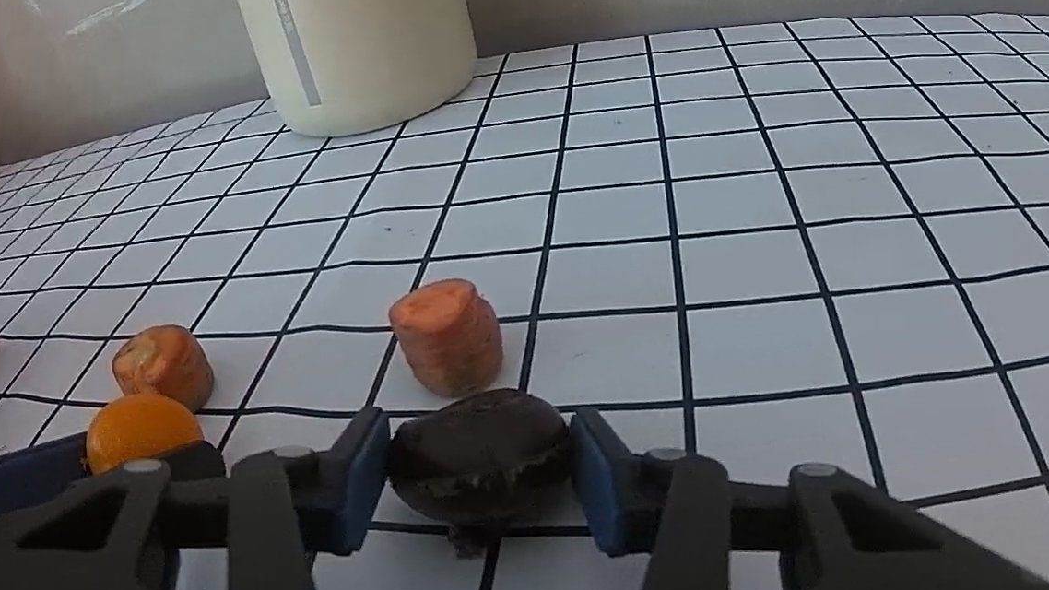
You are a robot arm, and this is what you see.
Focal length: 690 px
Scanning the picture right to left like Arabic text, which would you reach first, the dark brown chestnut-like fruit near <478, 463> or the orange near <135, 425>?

the dark brown chestnut-like fruit

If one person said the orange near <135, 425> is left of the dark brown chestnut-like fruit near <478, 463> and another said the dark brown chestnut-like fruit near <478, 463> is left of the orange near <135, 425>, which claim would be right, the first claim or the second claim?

the first claim

